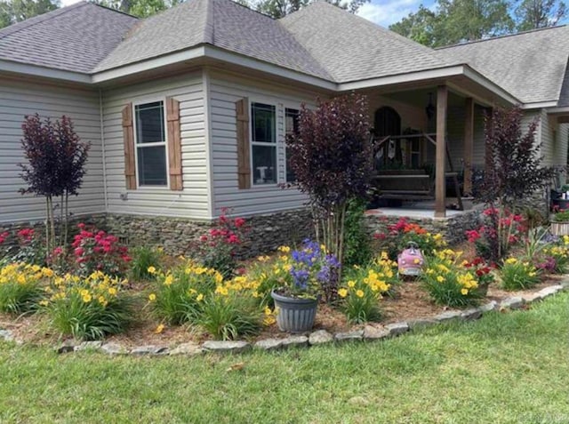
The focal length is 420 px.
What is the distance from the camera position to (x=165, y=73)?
6664 mm

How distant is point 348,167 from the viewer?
4.21m

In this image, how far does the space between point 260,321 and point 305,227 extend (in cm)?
488

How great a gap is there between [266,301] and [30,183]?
3816 mm

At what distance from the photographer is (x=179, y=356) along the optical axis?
3.23m

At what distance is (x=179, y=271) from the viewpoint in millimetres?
4301

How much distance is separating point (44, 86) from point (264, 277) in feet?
17.7

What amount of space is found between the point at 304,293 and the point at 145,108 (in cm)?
502

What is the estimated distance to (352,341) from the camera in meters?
3.47

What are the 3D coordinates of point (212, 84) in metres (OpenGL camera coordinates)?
(-1.11, 1.96, -6.41)

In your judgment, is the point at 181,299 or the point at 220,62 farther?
the point at 220,62

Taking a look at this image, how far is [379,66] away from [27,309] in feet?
23.1

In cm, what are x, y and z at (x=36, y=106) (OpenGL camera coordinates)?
(-409, 174, -688)

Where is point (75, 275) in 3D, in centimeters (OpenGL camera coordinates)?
(-236, -71, -470)

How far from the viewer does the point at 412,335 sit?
362 centimetres

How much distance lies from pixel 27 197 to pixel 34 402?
17.4 ft

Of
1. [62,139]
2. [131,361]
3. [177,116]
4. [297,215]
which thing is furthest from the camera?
[297,215]

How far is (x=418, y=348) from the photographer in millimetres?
3348

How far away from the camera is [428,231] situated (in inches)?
288

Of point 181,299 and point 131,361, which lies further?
point 181,299

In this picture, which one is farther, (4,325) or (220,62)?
(220,62)

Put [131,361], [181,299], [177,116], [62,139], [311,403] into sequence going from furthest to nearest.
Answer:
[177,116] > [62,139] > [181,299] > [131,361] > [311,403]

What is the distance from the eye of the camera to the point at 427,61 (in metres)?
7.41
